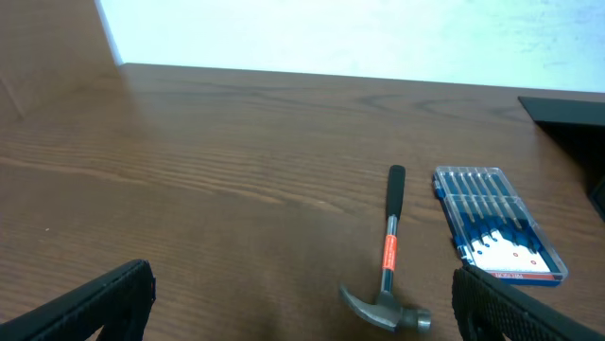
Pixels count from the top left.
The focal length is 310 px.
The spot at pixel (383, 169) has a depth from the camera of 359 millimetres.
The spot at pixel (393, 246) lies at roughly 255 millimetres from the camera.
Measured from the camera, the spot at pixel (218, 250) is 272 millimetres away.
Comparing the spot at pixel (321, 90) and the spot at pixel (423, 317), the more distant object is the spot at pixel (321, 90).
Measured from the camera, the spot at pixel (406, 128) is 429 millimetres away.
